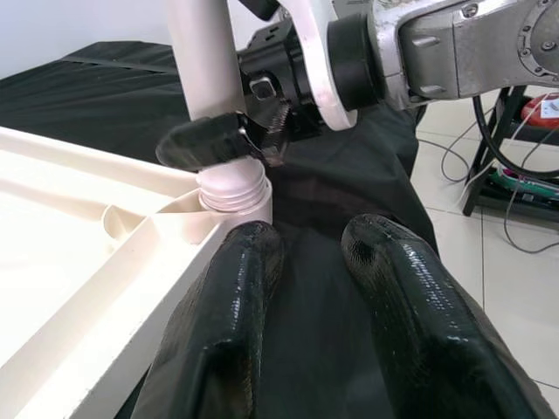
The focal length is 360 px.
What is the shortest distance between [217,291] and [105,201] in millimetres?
227

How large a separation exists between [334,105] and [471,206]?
109.8 cm

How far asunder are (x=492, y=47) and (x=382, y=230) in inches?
4.30

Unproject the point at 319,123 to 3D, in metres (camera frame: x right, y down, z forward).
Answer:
(0.018, -0.043, 0.177)

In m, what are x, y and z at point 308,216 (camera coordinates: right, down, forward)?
(0.020, 0.005, 0.282)

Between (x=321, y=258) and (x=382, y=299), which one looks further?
(x=321, y=258)

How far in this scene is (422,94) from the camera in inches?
6.39

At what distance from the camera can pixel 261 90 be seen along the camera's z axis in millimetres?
167

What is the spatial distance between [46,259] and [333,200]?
0.214m

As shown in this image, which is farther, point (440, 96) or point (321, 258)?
point (321, 258)

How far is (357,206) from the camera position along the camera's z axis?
289 millimetres

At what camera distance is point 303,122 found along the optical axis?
6.88 inches

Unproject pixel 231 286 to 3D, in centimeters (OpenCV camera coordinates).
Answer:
(-0.9, 1.4, 6.5)

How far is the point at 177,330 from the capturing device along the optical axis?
61mm

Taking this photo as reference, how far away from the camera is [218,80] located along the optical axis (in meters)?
0.174

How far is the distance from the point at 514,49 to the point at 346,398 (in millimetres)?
175

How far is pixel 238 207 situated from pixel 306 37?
0.104 meters

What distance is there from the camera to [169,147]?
0.554 feet

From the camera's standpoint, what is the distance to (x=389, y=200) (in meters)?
0.290

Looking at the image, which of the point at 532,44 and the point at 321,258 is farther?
the point at 321,258

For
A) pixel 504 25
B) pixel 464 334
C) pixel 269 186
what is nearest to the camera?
pixel 464 334

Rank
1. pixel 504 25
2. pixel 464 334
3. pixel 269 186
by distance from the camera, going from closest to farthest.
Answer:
1. pixel 464 334
2. pixel 504 25
3. pixel 269 186

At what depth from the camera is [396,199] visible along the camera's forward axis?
29.0cm
